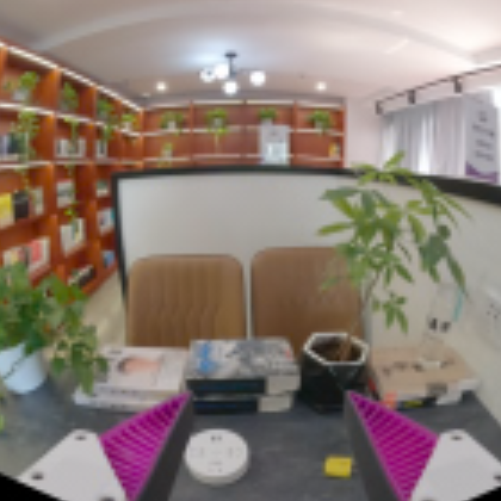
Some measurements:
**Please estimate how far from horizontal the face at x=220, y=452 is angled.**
1 degree

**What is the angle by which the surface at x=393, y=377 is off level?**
2 degrees

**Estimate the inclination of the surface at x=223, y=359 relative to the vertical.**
89 degrees

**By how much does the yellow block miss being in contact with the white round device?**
119 mm

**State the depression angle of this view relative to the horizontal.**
16 degrees

